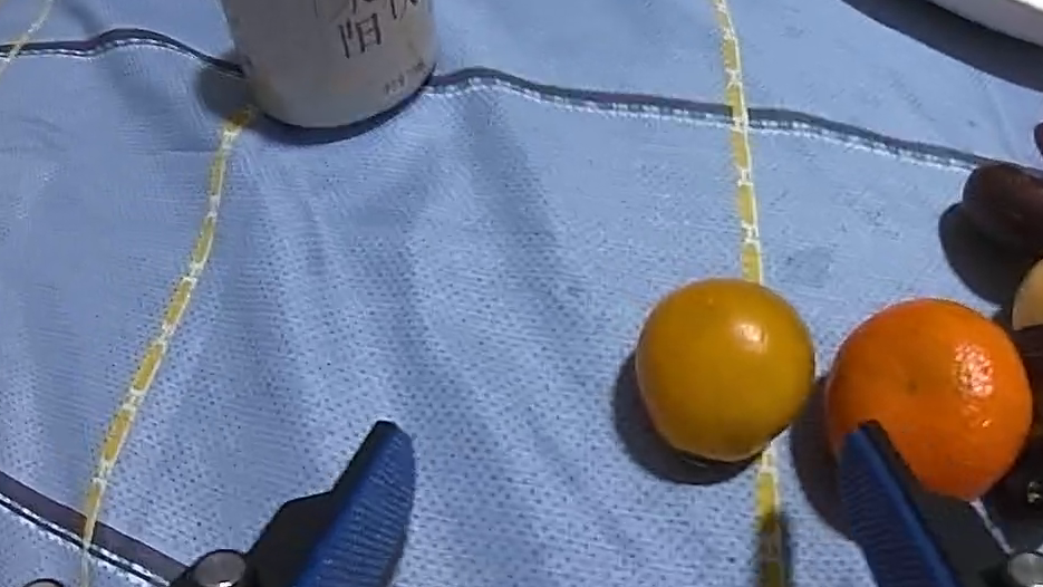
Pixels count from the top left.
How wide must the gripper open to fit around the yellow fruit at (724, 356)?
3.6 cm
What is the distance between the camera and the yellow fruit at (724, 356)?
12.7 cm
